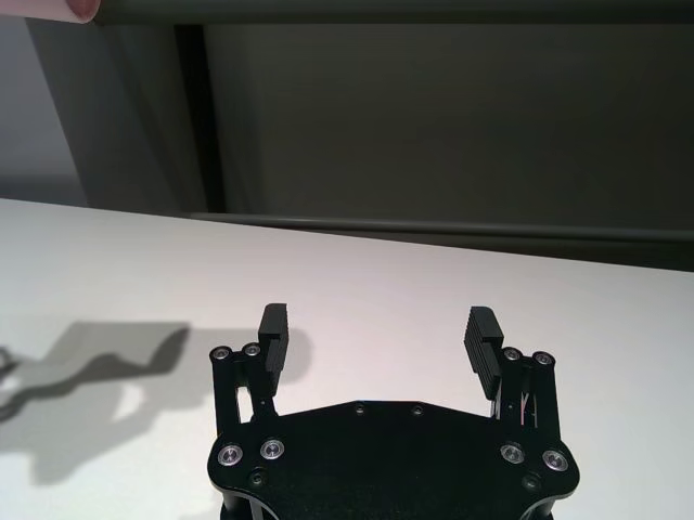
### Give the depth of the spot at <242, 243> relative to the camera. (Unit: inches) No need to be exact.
18 inches

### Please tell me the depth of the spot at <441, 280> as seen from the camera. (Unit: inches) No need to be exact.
16 inches

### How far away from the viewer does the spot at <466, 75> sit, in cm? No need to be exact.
81 centimeters

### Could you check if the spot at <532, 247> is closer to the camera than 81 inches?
Yes

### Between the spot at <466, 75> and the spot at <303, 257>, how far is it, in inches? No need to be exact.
23 inches

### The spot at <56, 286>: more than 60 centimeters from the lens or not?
No

